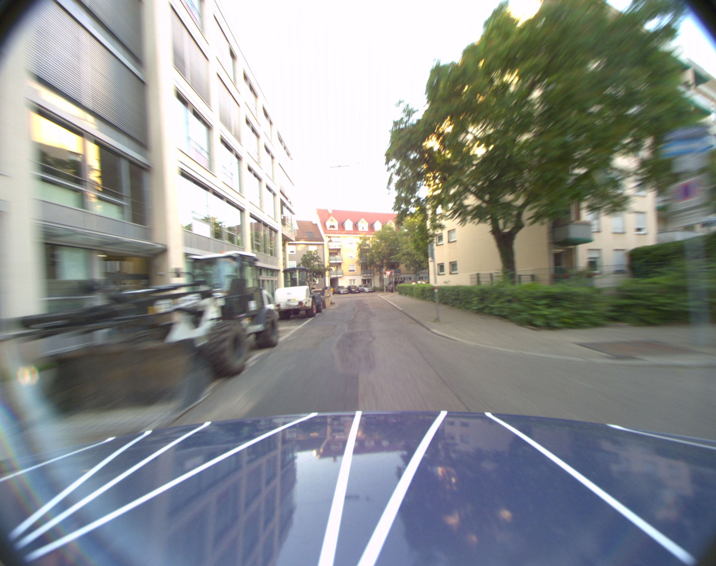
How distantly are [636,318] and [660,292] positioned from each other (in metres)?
0.93

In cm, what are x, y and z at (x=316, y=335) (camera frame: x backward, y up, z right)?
(-868, -171, -147)

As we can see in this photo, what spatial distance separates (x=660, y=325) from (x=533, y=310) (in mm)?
3121

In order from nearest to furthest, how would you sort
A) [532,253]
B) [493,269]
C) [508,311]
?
1. [508,311]
2. [532,253]
3. [493,269]

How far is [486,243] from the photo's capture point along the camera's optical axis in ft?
60.7

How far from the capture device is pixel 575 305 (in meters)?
6.94

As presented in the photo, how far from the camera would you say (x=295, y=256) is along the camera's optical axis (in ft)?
157

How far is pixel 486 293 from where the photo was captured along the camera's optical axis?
9.67 m

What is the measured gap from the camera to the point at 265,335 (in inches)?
243

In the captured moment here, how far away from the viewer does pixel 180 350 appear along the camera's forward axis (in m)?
4.85

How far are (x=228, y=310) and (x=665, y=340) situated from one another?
1017 cm

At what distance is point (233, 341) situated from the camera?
456cm

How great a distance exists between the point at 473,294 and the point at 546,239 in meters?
7.87

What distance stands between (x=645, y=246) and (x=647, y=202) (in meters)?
4.51

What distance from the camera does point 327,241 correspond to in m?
50.0

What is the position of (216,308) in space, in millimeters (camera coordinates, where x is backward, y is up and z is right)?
(-5155, -454, -2930)

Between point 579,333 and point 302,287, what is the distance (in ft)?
36.0

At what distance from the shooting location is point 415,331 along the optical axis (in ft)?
28.7

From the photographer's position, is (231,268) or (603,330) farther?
(603,330)

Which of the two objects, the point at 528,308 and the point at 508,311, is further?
the point at 508,311

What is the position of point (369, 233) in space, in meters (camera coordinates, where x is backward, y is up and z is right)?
(-52.77, 10.84, 2.15)

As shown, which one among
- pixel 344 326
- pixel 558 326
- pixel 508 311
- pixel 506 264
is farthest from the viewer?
pixel 506 264

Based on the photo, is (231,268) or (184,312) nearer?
(184,312)
